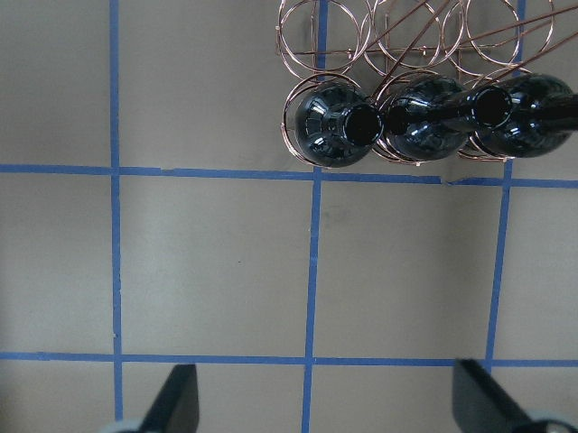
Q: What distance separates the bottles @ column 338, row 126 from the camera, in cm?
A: Approximately 26.5 centimeters.
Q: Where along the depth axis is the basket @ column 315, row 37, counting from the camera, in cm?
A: That's 48.9 centimeters.
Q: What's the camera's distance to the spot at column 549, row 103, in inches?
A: 12.7 inches from the camera.
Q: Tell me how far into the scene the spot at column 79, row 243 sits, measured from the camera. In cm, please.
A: Looks like 51.3 centimeters.
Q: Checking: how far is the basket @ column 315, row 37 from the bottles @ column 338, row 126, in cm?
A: I get 27.1 centimeters.
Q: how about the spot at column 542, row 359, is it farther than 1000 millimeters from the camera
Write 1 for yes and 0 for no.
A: 0
